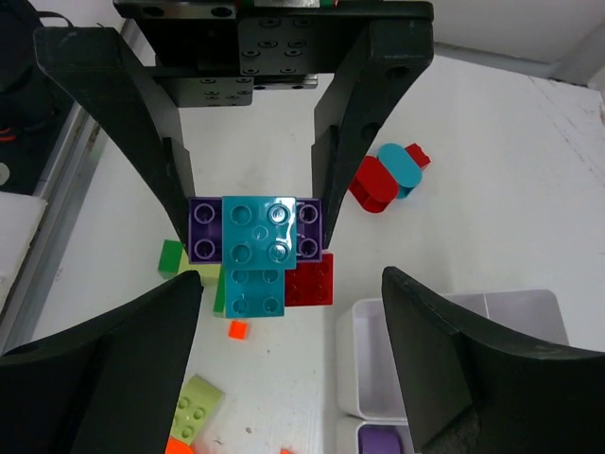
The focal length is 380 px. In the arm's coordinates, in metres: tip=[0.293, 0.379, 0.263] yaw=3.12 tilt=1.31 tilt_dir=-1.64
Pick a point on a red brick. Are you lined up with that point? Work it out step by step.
Red brick: at (312, 279)
Where the gripper would land if lowered vertically: (274, 307)
Offset right in the image ~ 0.023 m
Offset up in the image ~ 0.019 m
Image right, in the arm's axes = (cos(yaw), sin(yaw)) = (cos(3.12), sin(3.12)) = (-1.000, 0.022)
Image up, in the arm's axes = (-sin(yaw), cos(yaw)) = (-0.022, -1.000)
Move = offset right * image right + offset up * image up = 0.023 * (-1.000, 0.022) + 0.019 * (-0.022, -1.000) = (-0.023, -0.018) m
New position = tip + move = (0.293, 0.379) + (-0.023, -0.018) = (0.270, 0.361) m
Length of the move = sqrt((-0.023)**2 + (-0.018)**2) = 0.029 m
Lined up (within 0.02 m)? 0.029 >= 0.02, so no
